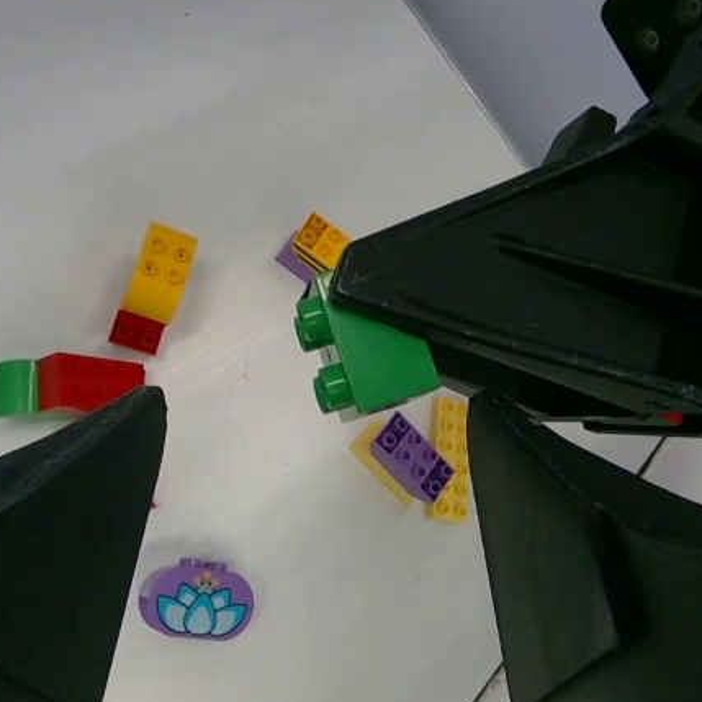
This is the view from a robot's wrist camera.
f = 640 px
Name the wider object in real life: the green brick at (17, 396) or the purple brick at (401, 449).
purple brick
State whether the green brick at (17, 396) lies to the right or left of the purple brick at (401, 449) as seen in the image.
left
